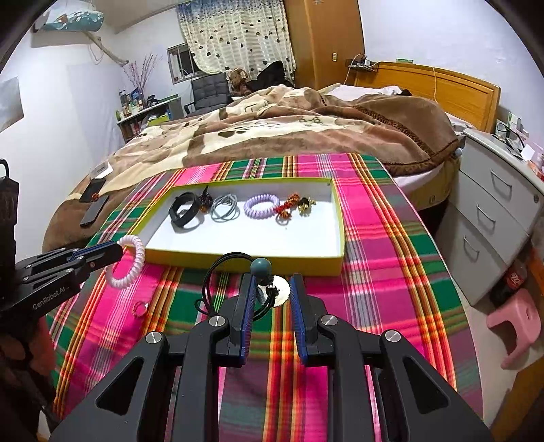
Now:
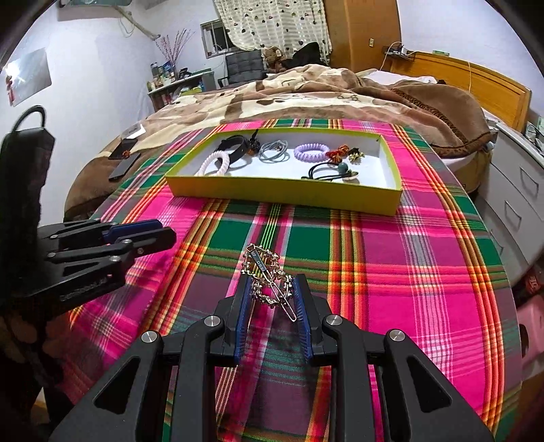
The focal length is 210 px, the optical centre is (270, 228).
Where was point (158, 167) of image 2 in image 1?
[121, 223]
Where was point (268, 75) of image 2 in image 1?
[233, 98]
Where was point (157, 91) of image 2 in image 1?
[125, 121]
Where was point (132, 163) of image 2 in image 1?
[101, 207]
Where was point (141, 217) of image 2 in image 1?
[110, 282]
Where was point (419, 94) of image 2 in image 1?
[382, 109]
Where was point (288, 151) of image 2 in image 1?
[239, 206]
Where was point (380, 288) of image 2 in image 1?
hidden
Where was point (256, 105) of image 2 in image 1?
[218, 138]
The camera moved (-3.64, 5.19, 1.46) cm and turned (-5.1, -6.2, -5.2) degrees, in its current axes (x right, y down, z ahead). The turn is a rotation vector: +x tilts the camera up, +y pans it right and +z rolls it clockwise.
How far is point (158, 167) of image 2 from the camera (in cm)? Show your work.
Match in image 1: (121, 223)
Lens distortion: too large to triangulate
Depth by eye ≈ 35.7 cm
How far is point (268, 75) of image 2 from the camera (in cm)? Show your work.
Match in image 1: (233, 98)
Lens distortion: too large to triangulate
Depth by eye ≈ 187.7 cm
